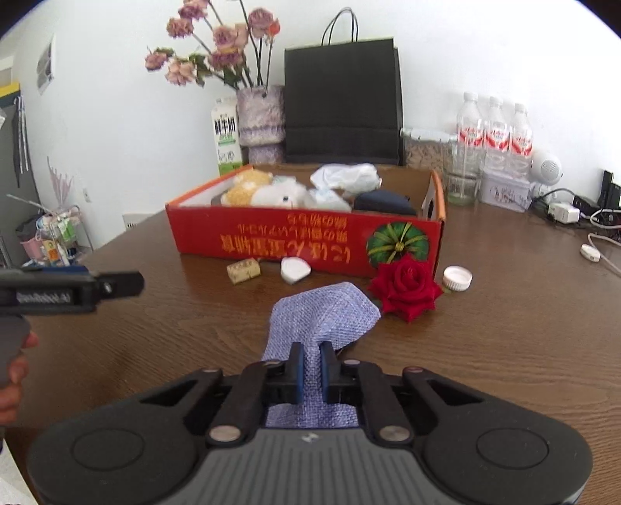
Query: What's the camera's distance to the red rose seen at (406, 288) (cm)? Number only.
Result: 23
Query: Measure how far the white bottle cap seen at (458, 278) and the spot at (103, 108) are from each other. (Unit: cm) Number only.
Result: 149
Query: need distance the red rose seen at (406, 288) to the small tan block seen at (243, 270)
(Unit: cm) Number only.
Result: 17
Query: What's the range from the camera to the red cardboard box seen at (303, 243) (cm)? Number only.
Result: 29
